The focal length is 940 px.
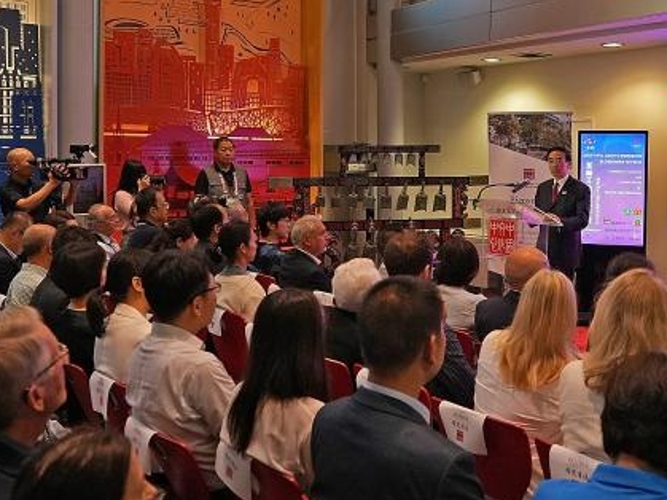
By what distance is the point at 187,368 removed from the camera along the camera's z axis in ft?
9.63

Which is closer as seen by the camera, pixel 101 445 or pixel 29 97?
pixel 101 445

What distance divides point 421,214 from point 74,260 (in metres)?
6.48

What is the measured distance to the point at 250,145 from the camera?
11.1 metres

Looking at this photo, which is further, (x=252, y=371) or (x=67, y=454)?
(x=252, y=371)

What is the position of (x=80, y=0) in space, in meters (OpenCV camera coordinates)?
(-2.47, -2.43, 9.07)

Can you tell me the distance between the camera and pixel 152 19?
1004 cm

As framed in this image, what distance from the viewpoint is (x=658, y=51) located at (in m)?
9.70

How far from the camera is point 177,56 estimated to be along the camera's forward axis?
10302 millimetres

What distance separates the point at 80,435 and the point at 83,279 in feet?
8.20

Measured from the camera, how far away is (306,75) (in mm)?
11517

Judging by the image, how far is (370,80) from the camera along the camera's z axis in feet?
39.7

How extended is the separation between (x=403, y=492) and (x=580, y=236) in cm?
780

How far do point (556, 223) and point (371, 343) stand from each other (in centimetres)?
667

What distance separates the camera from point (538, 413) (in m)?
3.08

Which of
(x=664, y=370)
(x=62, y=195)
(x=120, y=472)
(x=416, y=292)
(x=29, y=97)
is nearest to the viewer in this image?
(x=120, y=472)

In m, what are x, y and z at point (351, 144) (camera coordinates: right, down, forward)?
(0.20, -1.31, 11.66)

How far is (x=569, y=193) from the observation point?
29.2 ft

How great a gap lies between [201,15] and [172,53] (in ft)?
1.96

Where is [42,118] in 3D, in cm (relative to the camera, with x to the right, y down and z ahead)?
(-284, -128, 904)

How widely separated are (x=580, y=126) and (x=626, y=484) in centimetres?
937

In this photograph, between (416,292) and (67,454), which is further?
(416,292)

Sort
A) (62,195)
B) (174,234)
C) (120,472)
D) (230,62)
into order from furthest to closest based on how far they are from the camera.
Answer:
(230,62)
(62,195)
(174,234)
(120,472)
